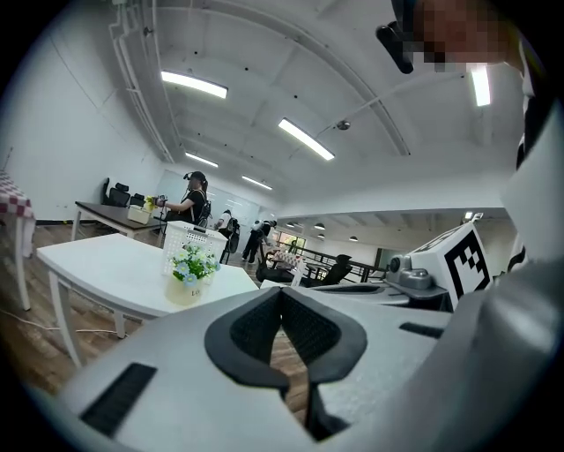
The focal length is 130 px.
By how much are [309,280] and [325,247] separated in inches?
159.73

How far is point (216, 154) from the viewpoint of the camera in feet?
15.674

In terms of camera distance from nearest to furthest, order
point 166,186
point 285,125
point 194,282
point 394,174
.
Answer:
point 194,282 < point 285,125 < point 394,174 < point 166,186

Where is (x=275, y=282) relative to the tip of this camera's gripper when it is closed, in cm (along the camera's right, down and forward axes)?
(-9.7, 86.4, 187.9)

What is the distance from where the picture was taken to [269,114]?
261.1cm

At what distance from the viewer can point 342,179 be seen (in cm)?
366.2

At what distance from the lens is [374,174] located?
276.1 cm

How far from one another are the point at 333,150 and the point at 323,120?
986mm

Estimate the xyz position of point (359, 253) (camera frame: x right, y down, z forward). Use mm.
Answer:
(3804, 1461, 5845)

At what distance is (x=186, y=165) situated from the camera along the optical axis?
178.90 inches

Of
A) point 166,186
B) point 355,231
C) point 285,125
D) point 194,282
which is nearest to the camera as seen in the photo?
point 194,282

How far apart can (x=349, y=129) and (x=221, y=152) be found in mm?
4259

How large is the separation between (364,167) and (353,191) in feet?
2.357

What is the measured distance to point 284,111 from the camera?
2.433m

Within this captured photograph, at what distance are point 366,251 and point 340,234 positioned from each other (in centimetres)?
172.0

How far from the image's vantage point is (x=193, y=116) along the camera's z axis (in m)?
2.895

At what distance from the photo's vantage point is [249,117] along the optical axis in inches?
112.05

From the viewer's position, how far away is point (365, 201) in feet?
9.377

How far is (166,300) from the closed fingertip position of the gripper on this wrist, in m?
0.433

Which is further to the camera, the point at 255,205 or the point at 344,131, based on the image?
the point at 255,205

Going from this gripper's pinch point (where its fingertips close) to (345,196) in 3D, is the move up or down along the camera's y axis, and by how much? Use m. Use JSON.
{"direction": "up", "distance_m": 0.817}

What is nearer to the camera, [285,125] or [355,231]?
[285,125]

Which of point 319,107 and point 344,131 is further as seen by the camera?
point 344,131

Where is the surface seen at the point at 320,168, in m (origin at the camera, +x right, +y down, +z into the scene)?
(1.339, -1.898, 4.229)

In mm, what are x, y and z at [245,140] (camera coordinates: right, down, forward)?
(-1161, -2714, 3849)

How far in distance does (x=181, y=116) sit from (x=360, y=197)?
5.716 m

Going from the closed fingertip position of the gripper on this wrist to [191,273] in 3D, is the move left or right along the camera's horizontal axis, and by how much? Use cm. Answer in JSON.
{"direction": "left", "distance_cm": 25.9}
